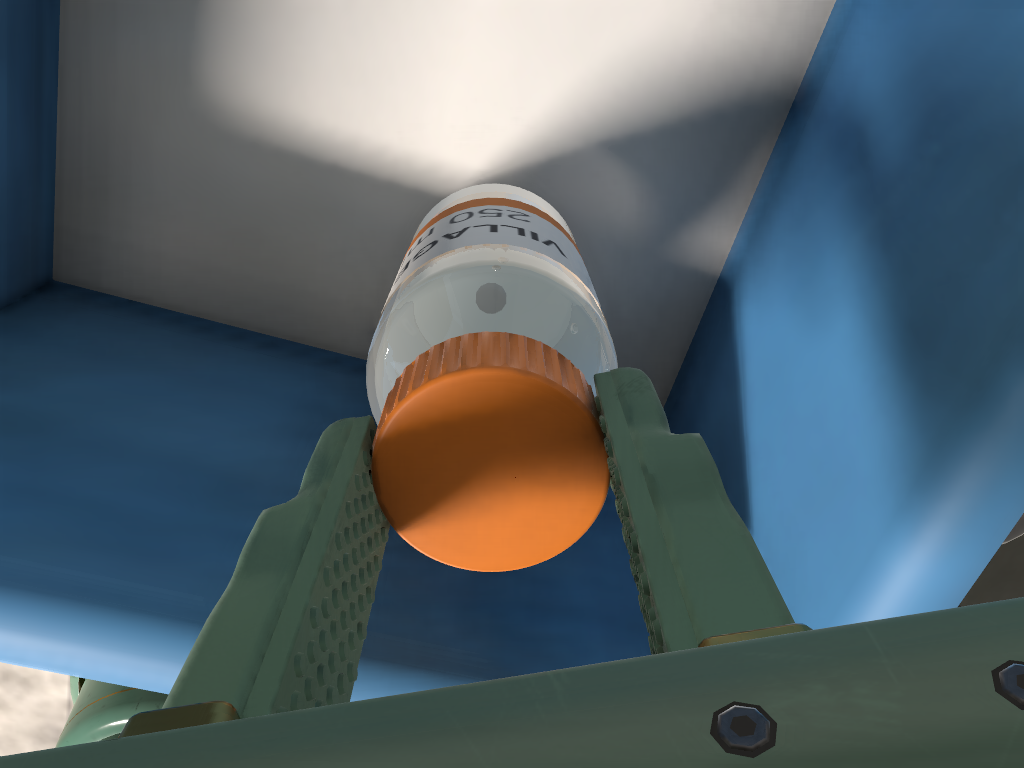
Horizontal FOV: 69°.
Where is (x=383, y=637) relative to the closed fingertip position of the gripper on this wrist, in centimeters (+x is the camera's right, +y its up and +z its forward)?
(-2.5, -4.7, 1.7)

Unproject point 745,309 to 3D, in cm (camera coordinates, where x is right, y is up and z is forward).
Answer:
(7.9, 2.5, 25.0)

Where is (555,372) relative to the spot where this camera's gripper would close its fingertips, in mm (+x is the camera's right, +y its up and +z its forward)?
(12, 13, -16)

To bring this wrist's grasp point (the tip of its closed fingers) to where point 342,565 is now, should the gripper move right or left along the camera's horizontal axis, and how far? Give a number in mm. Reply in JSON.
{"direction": "left", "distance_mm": 22}

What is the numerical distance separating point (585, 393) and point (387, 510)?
44mm

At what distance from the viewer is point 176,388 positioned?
236mm

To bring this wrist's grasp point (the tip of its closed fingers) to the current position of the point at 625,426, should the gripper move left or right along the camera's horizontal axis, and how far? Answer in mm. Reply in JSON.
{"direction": "right", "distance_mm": 23}

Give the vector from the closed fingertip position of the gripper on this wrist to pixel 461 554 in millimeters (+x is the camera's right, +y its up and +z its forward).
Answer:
(-6, -23, -6)

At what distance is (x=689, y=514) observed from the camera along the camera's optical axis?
99 mm

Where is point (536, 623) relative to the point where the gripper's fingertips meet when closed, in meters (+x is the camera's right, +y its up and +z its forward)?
(0.010, -0.050, 0.035)

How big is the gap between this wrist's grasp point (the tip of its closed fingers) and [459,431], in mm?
19

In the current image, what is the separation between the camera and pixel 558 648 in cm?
18.2

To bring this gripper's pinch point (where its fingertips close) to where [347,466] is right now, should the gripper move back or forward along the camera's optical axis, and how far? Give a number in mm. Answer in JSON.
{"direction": "back", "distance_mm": 21}

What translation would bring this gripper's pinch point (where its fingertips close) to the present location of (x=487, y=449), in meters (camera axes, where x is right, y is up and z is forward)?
(0.000, -0.001, -0.016)

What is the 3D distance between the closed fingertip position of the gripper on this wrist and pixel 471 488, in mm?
16

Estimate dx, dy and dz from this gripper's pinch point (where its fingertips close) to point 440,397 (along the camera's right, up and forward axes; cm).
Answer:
(-0.8, 0.8, -2.1)

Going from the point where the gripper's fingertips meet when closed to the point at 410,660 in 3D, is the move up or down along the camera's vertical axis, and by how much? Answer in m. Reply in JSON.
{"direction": "down", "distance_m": 0.051}

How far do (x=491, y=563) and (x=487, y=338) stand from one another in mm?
45

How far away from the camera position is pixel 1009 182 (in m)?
0.144

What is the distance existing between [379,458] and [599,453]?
0.041 m
